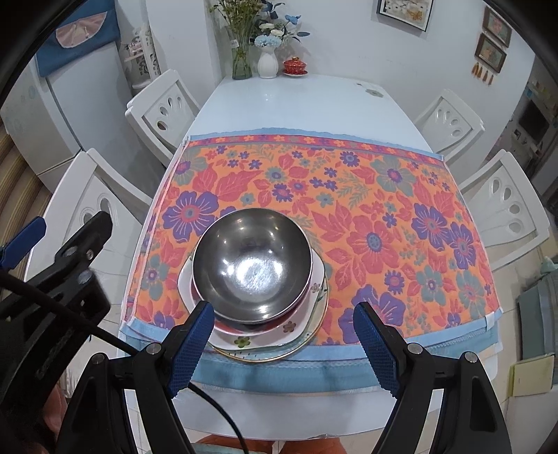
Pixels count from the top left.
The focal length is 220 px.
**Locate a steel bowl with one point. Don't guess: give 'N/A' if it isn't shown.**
(251, 258)

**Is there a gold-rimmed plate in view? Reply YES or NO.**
YES

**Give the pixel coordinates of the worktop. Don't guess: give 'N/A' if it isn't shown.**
(296, 101)

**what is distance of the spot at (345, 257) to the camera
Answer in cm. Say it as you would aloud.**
thirty-four centimetres

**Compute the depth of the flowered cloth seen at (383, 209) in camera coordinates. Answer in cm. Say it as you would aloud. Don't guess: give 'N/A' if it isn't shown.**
thirty-nine centimetres

